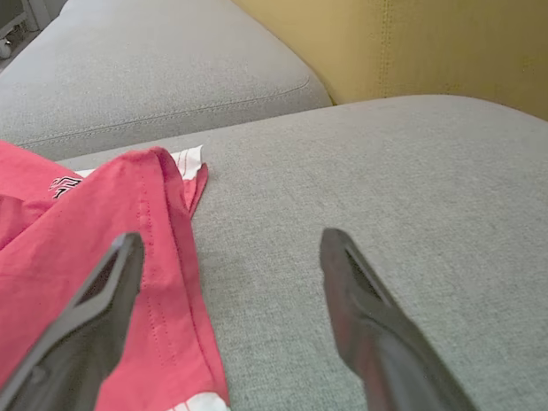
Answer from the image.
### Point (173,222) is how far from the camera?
About 200 millimetres.

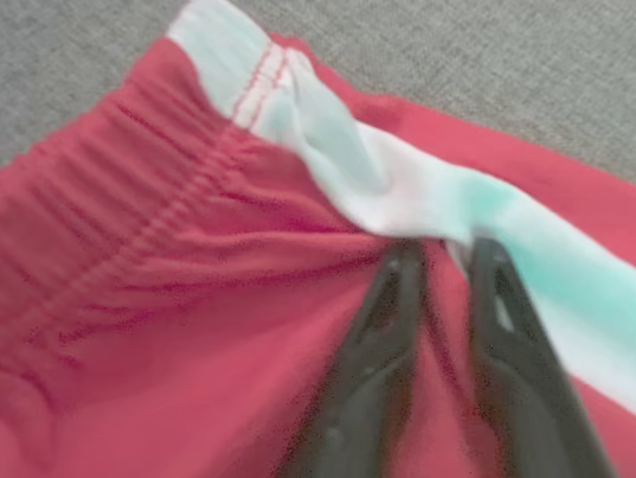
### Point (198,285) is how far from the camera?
About 98 millimetres.

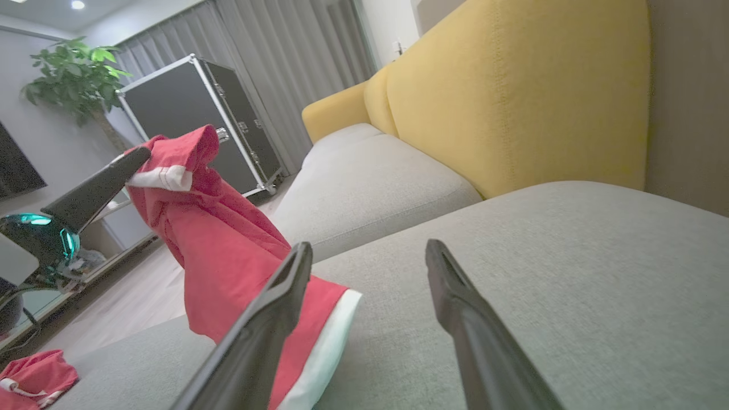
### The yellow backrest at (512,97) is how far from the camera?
About 469 millimetres.

